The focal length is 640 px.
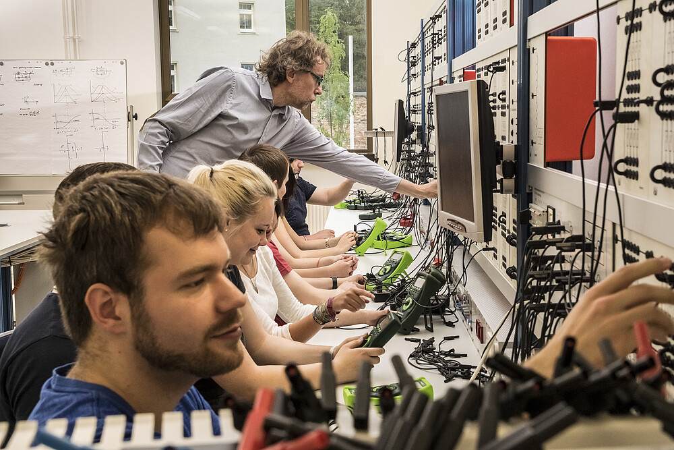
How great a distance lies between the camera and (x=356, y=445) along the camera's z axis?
400mm

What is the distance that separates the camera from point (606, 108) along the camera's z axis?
3.51 feet

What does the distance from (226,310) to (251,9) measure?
17.2ft

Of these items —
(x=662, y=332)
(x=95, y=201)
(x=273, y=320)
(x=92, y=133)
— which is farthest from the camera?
(x=92, y=133)

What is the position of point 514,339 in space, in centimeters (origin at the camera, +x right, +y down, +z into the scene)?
(39, 25, 141)

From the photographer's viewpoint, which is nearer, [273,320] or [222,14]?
[273,320]

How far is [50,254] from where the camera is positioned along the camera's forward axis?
903 mm

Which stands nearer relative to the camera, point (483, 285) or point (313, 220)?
point (483, 285)

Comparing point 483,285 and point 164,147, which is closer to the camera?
point 483,285

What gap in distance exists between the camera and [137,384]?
35.4 inches

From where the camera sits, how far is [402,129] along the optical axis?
4004 mm

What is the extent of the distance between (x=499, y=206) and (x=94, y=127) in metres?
4.23

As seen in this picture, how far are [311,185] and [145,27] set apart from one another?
2.44m

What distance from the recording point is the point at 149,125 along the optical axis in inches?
104

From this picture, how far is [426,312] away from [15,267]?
2917mm

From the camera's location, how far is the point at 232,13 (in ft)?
18.5

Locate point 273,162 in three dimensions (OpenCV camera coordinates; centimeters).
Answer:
(-26, -26, 264)

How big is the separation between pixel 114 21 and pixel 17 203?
1757 mm

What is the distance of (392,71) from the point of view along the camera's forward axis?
18.2ft

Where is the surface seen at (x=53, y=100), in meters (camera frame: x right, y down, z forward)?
(-2.34, -1.02, 5.27)

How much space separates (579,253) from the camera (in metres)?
1.21

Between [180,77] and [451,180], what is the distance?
4372 millimetres

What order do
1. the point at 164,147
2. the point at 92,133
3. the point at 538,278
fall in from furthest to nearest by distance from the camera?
1. the point at 92,133
2. the point at 164,147
3. the point at 538,278
